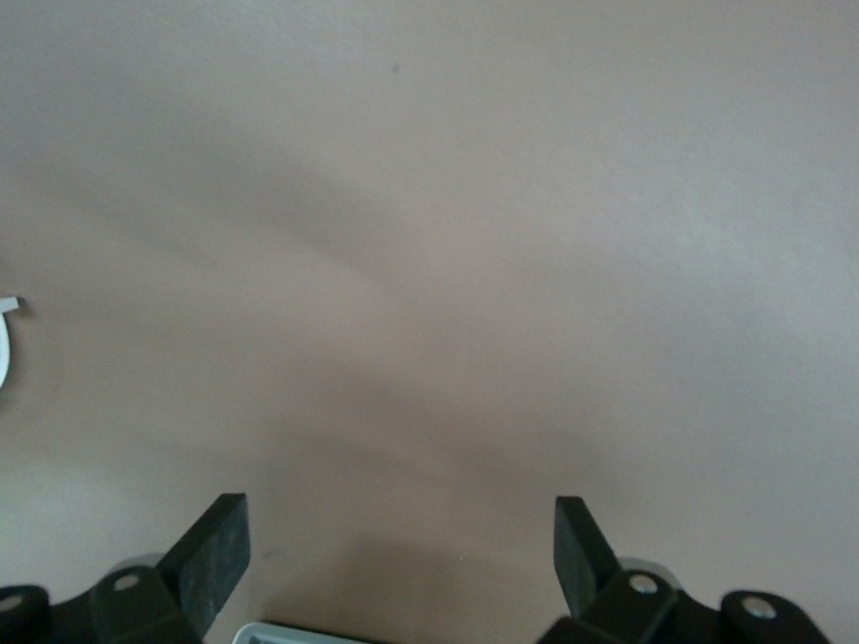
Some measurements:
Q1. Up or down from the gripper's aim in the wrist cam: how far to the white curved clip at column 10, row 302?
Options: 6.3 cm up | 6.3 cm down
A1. 6.3 cm up

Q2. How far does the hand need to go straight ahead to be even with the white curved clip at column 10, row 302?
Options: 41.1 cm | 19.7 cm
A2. 19.7 cm

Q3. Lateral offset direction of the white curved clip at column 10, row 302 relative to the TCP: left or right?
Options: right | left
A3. left

